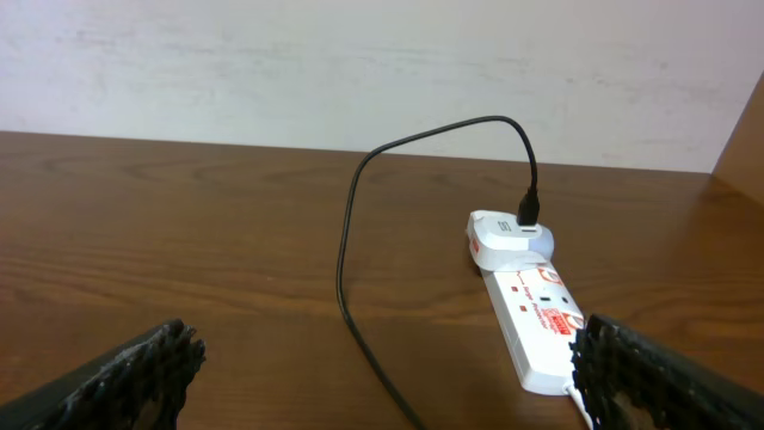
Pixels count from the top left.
[request] If this picture were rotated 90 degrees clockwise, which of the socket at pixel x=533, y=317 or the charger at pixel x=506, y=243 would be further left?
A. the charger B. the socket
[reply] B
[request] For the socket at pixel x=533, y=317 to switch to the other side of the gripper, must it move left or right in the camera's view?
A. left B. right
[reply] A
[request] If a curtain were drawn across the photo starting from the left edge, would the charger at pixel x=506, y=243 be hidden before the centre is?
A. no B. yes
[reply] A
